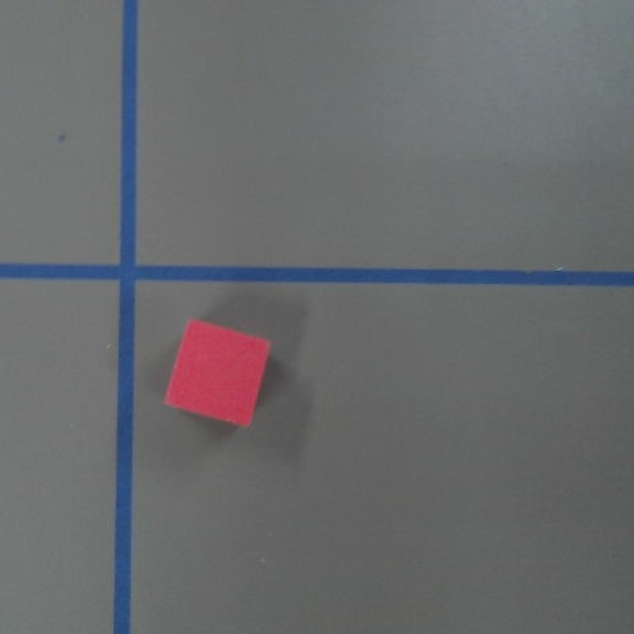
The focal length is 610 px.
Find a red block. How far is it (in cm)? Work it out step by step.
Location: (215, 379)
Opposite edges: (207, 414), (230, 329)
Size in pixels = sqrt((230 - 207)^2 + (414 - 329)^2) = 88 px
True size ≈ 4.8 cm
Depth = focal length * true size / size in pixels = 610 * 4.8 / 88 = 33.3 cm
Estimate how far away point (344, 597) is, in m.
0.377
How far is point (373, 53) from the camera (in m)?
0.403
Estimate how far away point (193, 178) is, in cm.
39.0
